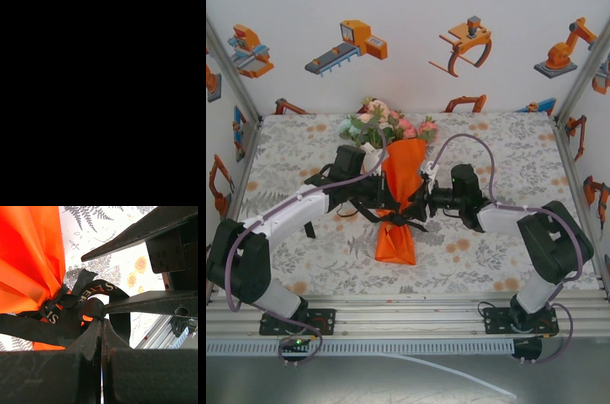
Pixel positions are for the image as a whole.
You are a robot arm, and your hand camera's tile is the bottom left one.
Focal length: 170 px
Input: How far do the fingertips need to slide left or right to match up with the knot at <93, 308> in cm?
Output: left: 0.7 cm
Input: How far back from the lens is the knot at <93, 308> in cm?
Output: roughly 14.2 cm
